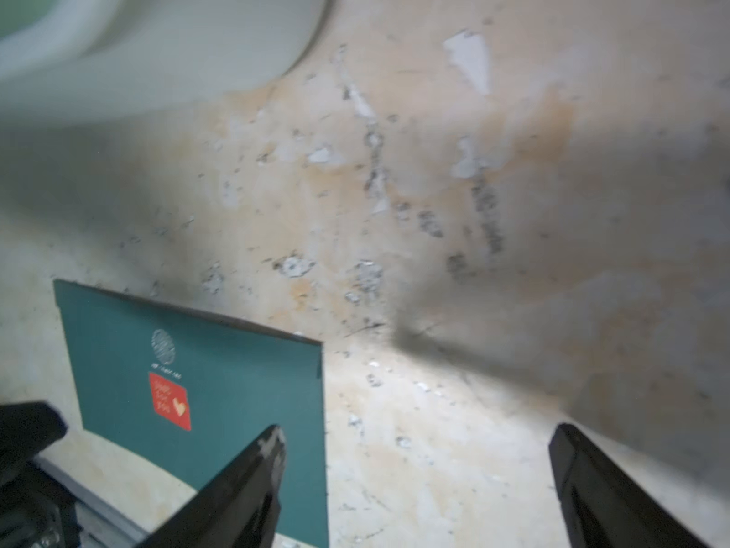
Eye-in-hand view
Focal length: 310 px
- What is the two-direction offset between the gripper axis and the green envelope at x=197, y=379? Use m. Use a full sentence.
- To center the green envelope at x=197, y=379 on the tool axis, the gripper moves 0.120 m left and 0.043 m down.
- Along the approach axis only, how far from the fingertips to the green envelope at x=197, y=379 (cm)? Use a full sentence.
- The axial distance from the jaws to the green envelope at x=197, y=379 is 6.6 cm.
